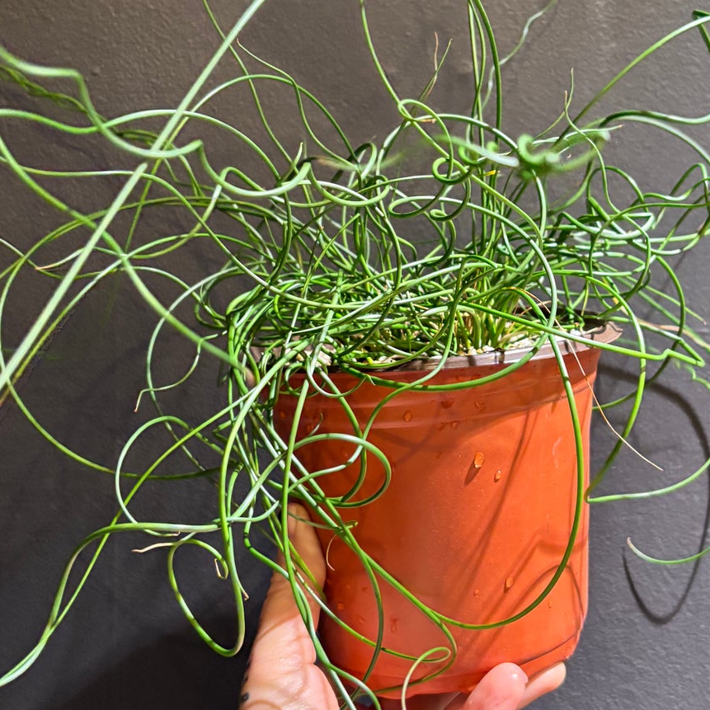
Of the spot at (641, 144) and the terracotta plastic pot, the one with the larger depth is the spot at (641, 144).
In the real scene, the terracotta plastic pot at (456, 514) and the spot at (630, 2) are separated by 253 millimetres, point to point.
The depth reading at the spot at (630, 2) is 485 millimetres.
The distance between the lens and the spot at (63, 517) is 492 millimetres.
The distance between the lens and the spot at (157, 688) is 491 millimetres.
